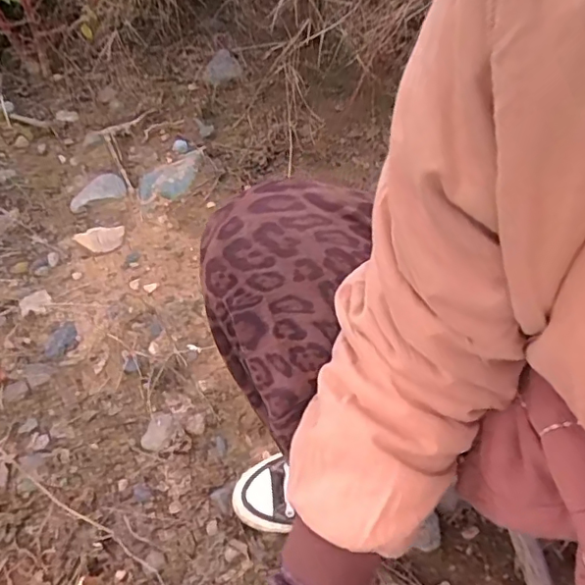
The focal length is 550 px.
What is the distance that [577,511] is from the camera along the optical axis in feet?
0.964

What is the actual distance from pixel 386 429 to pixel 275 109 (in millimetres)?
801

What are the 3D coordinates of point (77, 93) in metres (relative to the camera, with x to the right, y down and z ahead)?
(-0.411, -0.379, 1.059)

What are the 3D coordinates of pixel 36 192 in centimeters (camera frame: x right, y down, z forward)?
(-43.8, -17.1, 95.1)

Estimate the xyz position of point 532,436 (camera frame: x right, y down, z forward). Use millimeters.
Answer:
(149, 89, 345)

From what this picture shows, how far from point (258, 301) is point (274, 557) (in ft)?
1.306

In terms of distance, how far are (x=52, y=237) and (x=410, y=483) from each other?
74.9cm

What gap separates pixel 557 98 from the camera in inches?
6.46

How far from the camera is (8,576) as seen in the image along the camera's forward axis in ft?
2.057

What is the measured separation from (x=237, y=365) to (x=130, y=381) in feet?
1.136

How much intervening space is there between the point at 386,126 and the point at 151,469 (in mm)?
721

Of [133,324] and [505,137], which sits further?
[133,324]

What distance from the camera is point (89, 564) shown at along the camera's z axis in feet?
2.028

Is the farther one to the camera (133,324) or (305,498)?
(133,324)

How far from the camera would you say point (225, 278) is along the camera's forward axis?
38.5 centimetres

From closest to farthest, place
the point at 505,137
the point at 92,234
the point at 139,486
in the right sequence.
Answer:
1. the point at 505,137
2. the point at 139,486
3. the point at 92,234

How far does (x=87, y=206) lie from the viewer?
3.031 ft

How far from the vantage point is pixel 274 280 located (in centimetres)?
37.4

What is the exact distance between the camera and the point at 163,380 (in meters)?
0.753

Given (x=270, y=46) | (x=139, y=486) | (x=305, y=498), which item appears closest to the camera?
(x=305, y=498)

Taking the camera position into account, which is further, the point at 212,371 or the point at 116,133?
the point at 116,133

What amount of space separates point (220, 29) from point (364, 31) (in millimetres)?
364

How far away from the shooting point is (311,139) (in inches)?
39.21
